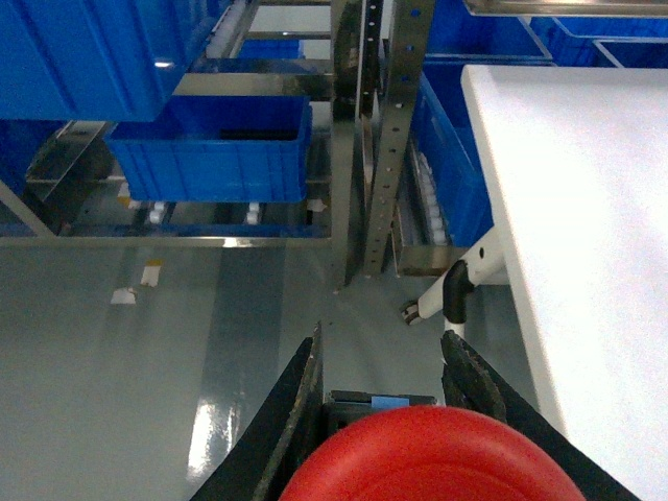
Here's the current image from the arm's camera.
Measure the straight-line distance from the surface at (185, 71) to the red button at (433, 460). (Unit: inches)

24.5 inches

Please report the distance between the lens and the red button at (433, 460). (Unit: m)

0.057 metres

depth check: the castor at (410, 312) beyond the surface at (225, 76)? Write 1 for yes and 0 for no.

1

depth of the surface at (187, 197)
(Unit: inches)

39.0 inches

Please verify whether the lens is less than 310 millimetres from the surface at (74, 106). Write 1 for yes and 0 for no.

0

